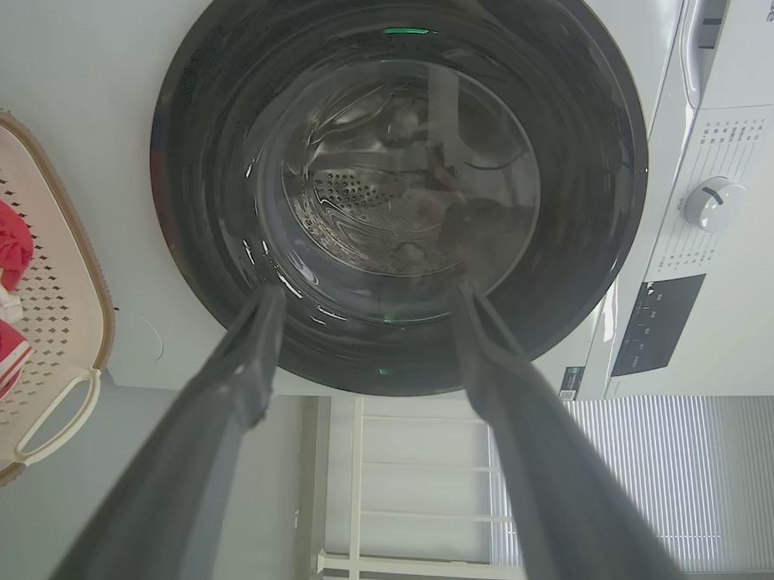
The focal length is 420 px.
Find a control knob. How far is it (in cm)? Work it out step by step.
Pixel: (711, 204)
Opposite edges: (701, 230), (723, 176)
Span in pixels = sqrt((723 - 701)^2 + (230 - 176)^2) = 58 px
Physical span: about 5.7 cm
Depth = focal length * physical span / span in pixels = 420 * 5.7 / 58 = 41.3 cm
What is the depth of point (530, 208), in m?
0.457
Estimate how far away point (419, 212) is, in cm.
50.2
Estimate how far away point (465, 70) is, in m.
0.381
